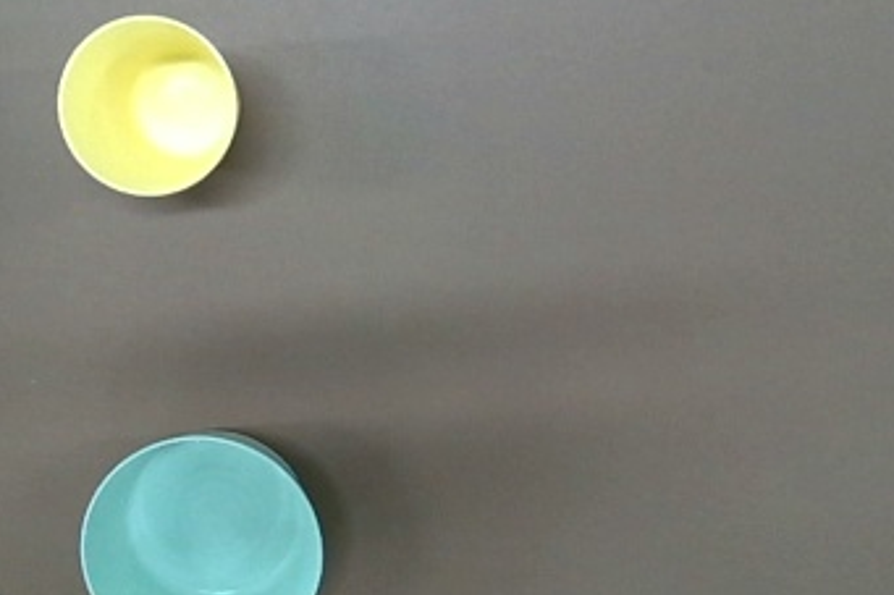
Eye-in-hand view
> I'm curious how wide the yellow cup is.
I'd say 9 centimetres.
> I want to know how far the mint-green bowl at [200, 530] is from the yellow cup at [148, 98].
Estimated: 23 centimetres.
